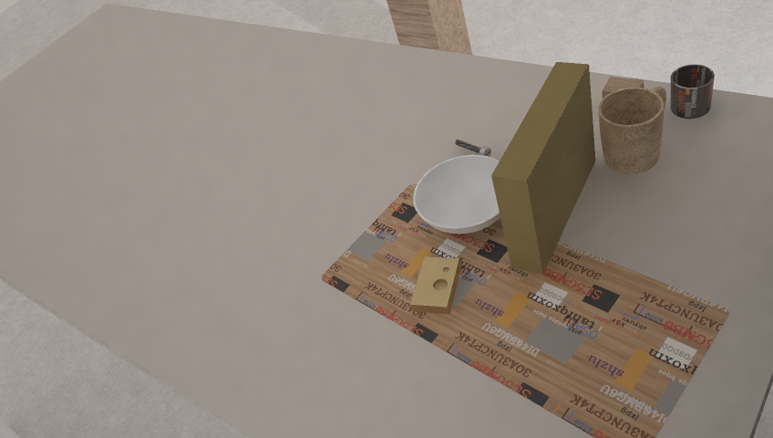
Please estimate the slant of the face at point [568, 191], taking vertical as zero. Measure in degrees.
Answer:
0°
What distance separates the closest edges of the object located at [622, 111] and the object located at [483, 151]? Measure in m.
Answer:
0.166 m
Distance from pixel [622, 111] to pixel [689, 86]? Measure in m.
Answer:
0.136 m
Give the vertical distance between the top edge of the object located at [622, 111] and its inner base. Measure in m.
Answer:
0.088 m
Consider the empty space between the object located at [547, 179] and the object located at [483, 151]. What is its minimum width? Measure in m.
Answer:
0.113 m
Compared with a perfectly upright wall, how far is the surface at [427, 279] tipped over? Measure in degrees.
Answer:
90°
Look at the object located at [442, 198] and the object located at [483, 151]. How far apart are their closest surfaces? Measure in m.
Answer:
0.042 m
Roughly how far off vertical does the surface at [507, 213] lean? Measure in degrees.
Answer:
0°
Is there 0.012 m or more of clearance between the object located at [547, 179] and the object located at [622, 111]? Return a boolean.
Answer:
false
